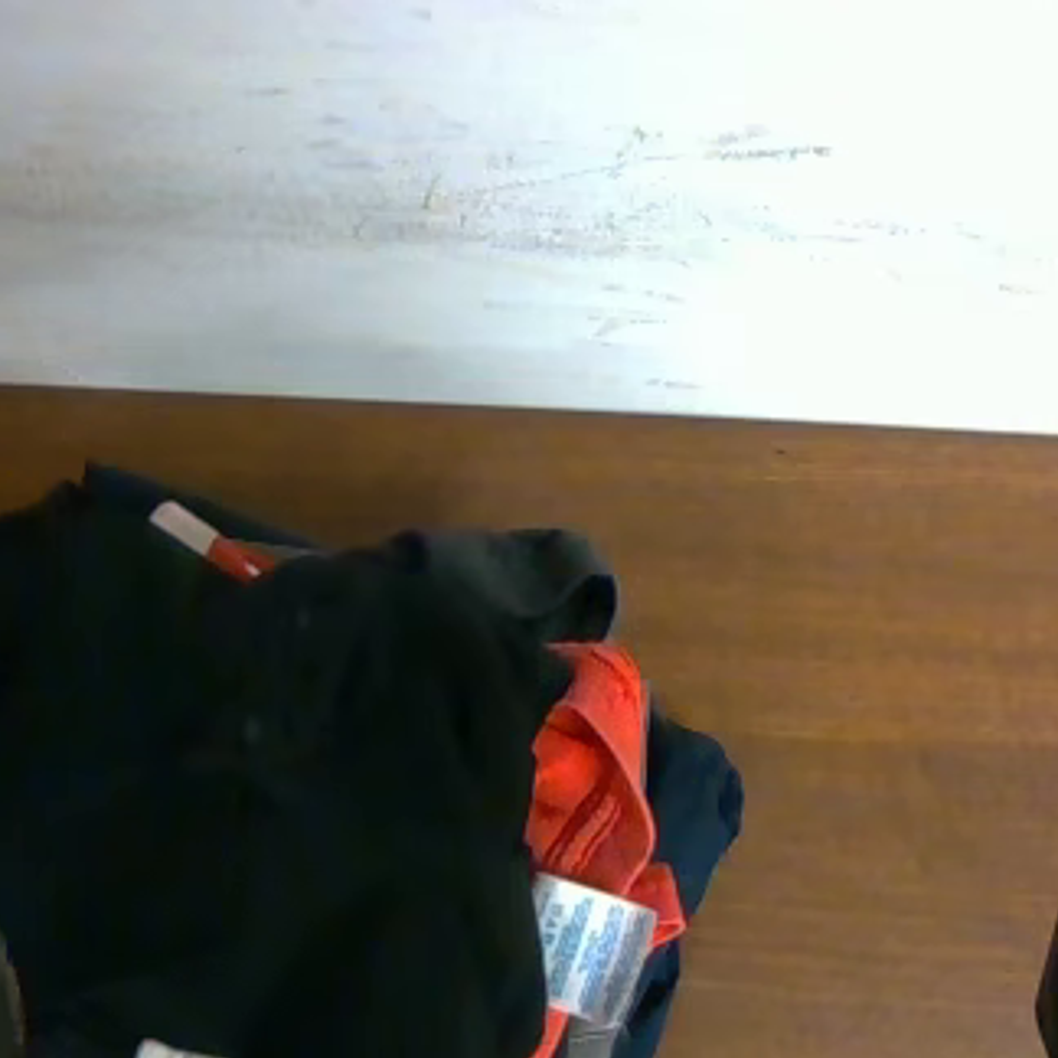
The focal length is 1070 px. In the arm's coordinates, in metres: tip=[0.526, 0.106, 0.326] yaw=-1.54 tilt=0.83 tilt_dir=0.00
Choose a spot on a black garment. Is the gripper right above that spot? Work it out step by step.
Black garment: at (168, 762)
Going straight down, the gripper lands at: (504, 991)
Offset right in the image ≈ -0.092 m
Offset up in the image ≈ 0.057 m
Image right, in the arm's axes = (cos(yaw), sin(yaw)) = (cos(-1.54), sin(-1.54)) = (0.031, -1.000)
Image up, in the arm's axes = (-sin(yaw), cos(yaw)) = (1.000, 0.031)
Move = offset right × image right + offset up × image up = -0.092 × (0.031, -1.000) + 0.057 × (1.000, 0.031) = (0.054, 0.094) m
New position = tip + move = (0.526, 0.106) + (0.054, 0.094) = (0.580, 0.200) m
Distance to move = √(0.054² + 0.094²) = 0.108 m
Lined up (within 0.02 m)? 0.108 ≥ 0.02, so no
